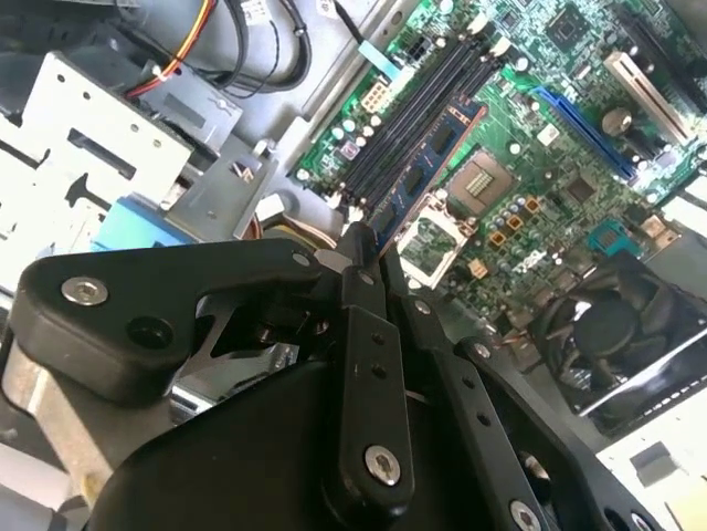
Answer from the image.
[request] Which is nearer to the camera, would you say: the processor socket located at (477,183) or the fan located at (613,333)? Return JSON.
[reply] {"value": "fan"}
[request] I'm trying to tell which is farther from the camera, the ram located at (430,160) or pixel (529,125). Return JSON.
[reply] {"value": "pixel (529,125)"}
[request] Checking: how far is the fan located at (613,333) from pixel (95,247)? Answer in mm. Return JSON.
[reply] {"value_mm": 301}
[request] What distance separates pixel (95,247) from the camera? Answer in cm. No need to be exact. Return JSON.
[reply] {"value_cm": 19}
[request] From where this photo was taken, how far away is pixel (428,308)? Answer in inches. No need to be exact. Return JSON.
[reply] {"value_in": 5}
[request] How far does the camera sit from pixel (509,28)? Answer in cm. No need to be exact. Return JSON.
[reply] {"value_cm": 29}
